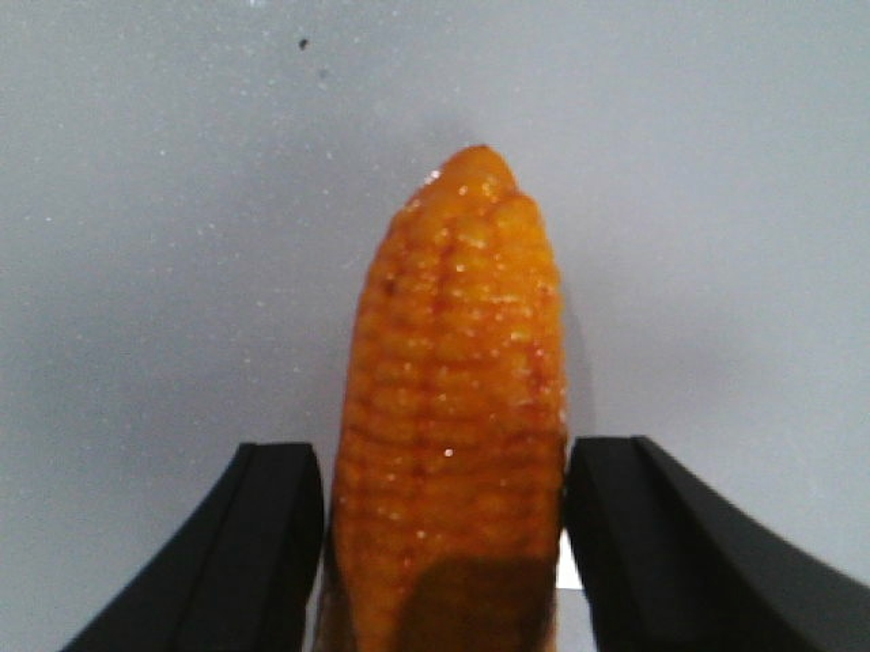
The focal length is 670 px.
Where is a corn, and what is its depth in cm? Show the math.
Pixel: (451, 461)
Endpoints: (345, 393), (564, 407)
Apparent size = √((564 - 345)² + (407 - 393)²) = 219 px
Real size ≈ 3.5 cm
Depth = focal length × real size / apparent size = 670 × 3.5 / 219 = 10.7 cm
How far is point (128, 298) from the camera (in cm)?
14.6
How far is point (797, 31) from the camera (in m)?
0.140
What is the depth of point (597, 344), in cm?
14.5
